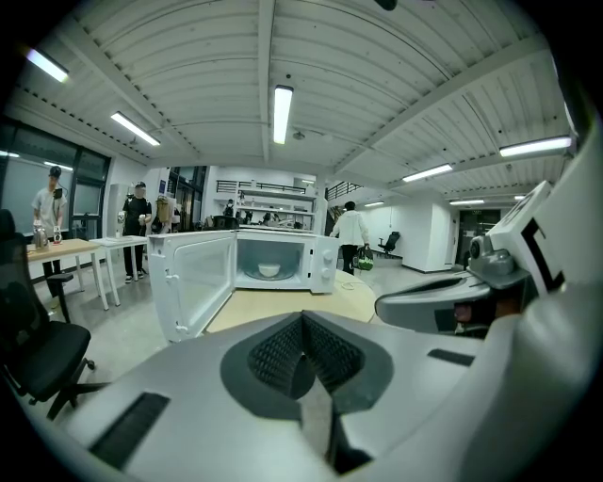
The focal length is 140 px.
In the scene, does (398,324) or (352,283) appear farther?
(352,283)

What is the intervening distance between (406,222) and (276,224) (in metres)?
4.72

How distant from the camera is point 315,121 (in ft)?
6.80

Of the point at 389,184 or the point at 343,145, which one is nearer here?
the point at 343,145

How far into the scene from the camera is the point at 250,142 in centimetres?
279.7

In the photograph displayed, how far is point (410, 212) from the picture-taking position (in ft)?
14.58

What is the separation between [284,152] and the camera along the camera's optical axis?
3232mm

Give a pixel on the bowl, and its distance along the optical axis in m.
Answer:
(269, 269), 0.624 m

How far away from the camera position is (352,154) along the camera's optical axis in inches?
116.18

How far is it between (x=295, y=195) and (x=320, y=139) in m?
1.39

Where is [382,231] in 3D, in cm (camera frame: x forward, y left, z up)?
(555.3, -352.1, 45.5)

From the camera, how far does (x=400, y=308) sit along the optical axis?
0.10 m

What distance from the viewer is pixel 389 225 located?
207.19 inches

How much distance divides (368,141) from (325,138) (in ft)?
3.10

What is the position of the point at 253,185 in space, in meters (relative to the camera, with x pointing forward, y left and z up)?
(3.213, 1.110, 1.348)

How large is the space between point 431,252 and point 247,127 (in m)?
6.28

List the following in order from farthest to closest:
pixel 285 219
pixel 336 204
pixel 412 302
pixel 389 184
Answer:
pixel 336 204 → pixel 389 184 → pixel 285 219 → pixel 412 302

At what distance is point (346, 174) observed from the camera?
403.2cm
